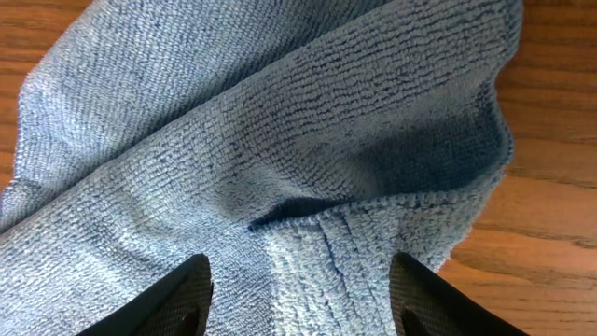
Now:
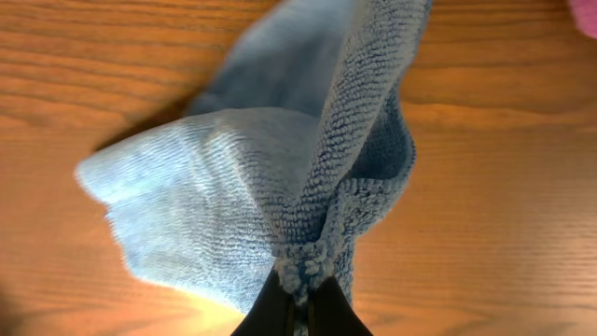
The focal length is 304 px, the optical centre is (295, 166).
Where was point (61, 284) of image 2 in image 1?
out of view
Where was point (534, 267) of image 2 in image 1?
out of view
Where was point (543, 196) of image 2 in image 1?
out of view
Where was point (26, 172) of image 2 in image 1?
out of view
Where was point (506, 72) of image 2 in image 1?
out of view
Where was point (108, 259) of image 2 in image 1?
out of view
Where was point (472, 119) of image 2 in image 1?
out of view
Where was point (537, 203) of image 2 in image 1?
out of view
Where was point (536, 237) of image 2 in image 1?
out of view
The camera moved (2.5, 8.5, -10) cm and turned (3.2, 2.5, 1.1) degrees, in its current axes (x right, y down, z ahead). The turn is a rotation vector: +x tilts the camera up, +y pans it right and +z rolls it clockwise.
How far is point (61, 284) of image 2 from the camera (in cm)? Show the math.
Match in image 1: out of view, so can't triangulate
Depth by eye ≈ 29.1 cm
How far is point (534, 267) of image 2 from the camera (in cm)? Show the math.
Match in image 1: out of view, so can't triangulate
Depth by eye ≈ 26.8 cm
